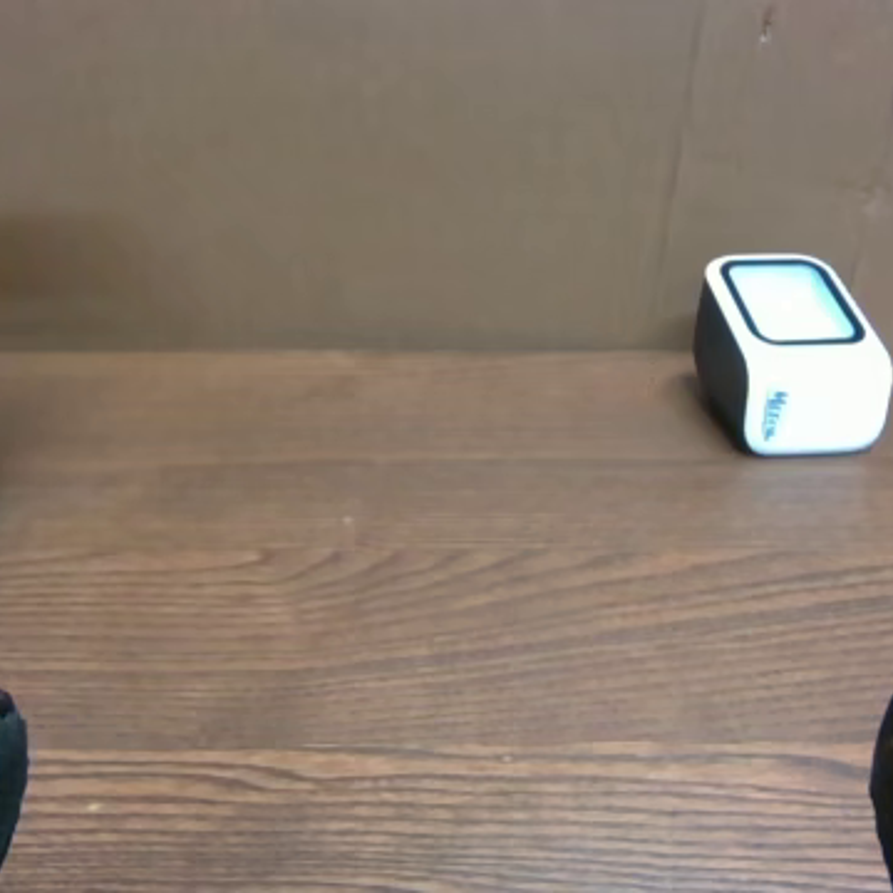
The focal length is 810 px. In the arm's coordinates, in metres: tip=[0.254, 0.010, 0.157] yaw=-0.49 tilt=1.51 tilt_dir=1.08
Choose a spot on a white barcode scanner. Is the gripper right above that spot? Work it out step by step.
White barcode scanner: at (790, 350)
Going straight down, the gripper lands: below the image
Error right in the image ~ 0.201 m
Error up in the image ~ 0.358 m
Image right, in the arm's axes = (cos(yaw), sin(yaw)) = (cos(-0.49), sin(-0.49)) = (0.882, -0.471)
Image up, in the arm's axes = (-sin(yaw), cos(yaw)) = (0.471, 0.882)
Move = error right * image right + error up * image up = 0.201 * (0.882, -0.471) + 0.358 * (0.471, 0.882) = (0.346, 0.221) m
Target = tip + move = (0.254, 0.010) + (0.346, 0.221) = (0.600, 0.231) m
Distance to move = sqrt(0.346**2 + 0.221**2) = 0.411 m
Lined up (within 0.02 m)? 0.411 >= 0.02, so no
